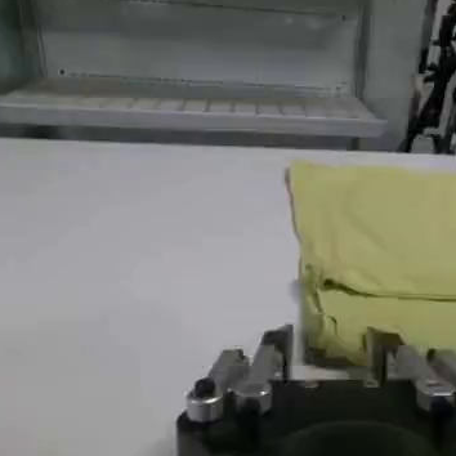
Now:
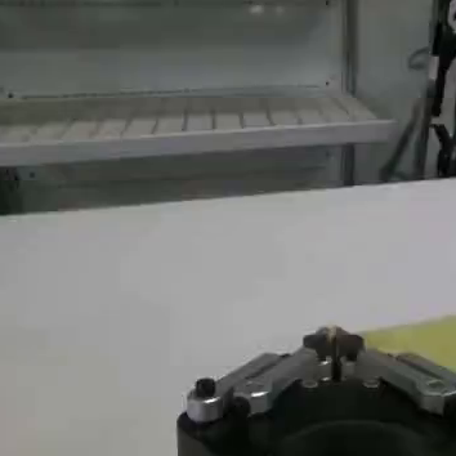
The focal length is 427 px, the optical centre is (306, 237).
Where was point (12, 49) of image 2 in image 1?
[69, 32]
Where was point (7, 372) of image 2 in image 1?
[74, 210]
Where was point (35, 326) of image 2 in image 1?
[90, 193]
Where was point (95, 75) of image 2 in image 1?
[136, 60]
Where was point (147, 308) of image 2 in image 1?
[164, 193]
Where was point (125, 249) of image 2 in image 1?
[152, 164]
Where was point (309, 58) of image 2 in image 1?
[325, 64]
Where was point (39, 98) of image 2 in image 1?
[85, 76]
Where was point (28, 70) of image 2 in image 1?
[80, 50]
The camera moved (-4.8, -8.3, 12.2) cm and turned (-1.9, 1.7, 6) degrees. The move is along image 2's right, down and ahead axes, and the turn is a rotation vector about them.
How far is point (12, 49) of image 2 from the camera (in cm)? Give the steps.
Match in image 1: (69, 32)
Lens distortion: small
Corrected for the turn = (69, 32) rotated by (1.9, -1.7, -6) degrees = (26, 38)
Shift in x = 26 − 12 = 14 px
Pixels from centre = 26 − 306 = -280 px
Depth = (focal length × move right − pixels from centre × move ahead) / shift = (427 × (-4.8) − (-280) × 12.2) / 14 = (-2049.6 − (-3416)) / 14 = 1366.4 / 14 = 97.6 cm
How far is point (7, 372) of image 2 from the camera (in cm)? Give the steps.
Match in image 1: (74, 210)
Lens distortion: small
Corrected for the turn = (74, 210) rotated by (1.9, -1.7, -6) degrees = (55, 221)
Shift in y = 221 − 372 = -151 px
Pixels from centre = 221 − 237 = -16 px
Depth = (focal length × move down − pixels from centre × move ahead) / shift = (427 × (-8.3) − (-16) × 12.2) / (-151) = (-3544.1 − (-195.2)) / (-151) = -3348.9 / (-151) = 22.2 cm
